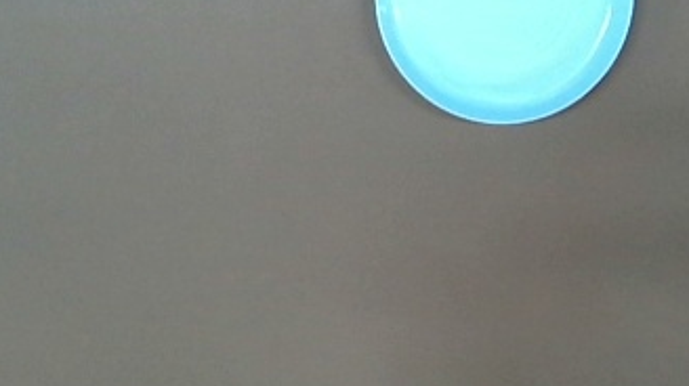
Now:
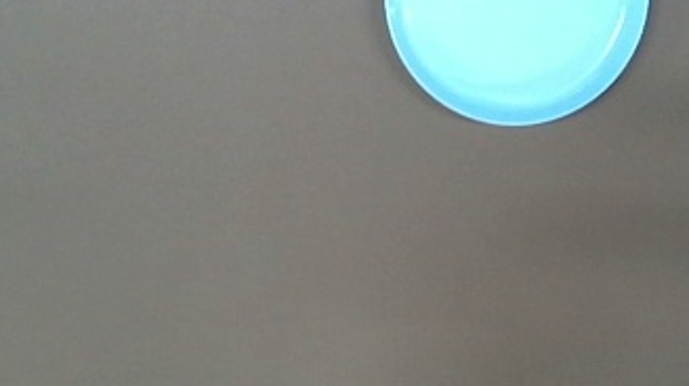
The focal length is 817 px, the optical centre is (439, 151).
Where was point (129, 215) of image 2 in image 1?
[126, 217]
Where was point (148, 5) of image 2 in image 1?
[143, 10]
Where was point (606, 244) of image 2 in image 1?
[596, 241]
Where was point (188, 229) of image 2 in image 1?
[184, 231]
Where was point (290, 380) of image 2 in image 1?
[287, 380]
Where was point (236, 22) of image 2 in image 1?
[230, 26]
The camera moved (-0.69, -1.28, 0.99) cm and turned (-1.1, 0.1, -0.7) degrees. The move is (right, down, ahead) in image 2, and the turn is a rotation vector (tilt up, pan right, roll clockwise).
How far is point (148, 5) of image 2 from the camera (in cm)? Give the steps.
Match in image 1: (143, 10)
Lens distortion: small
With the camera's turn undone = (143, 10) rotated by (1.1, -0.1, 0.7) degrees = (142, -10)
Shift in y = -10 - 5 = -15 px
Pixels from centre = -10 - 151 = -161 px
Depth = (focal length * move down - pixels from centre * move ahead) / shift = (817 * (-1.28) - (-161) * 0.99) / (-15) = (-1045.76 - (-159.39)) / (-15) = -886.37 / (-15) = 59.1 cm
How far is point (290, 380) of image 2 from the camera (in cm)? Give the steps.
Match in image 1: (287, 380)
Lens distortion: small
With the camera's turn undone = (287, 380) rotated by (1.1, -0.1, 0.7) degrees = (284, 361)
Shift in y = 361 - 380 = -19 px
Pixels from centre = 361 - 151 = 210 px
Depth = (focal length * move down - pixels from centre * move ahead) / shift = (817 * (-1.28) - 210 * 0.99) / (-19) = (-1045.76 - 207.9) / (-19) = -1253.66 / (-19) = 66.0 cm
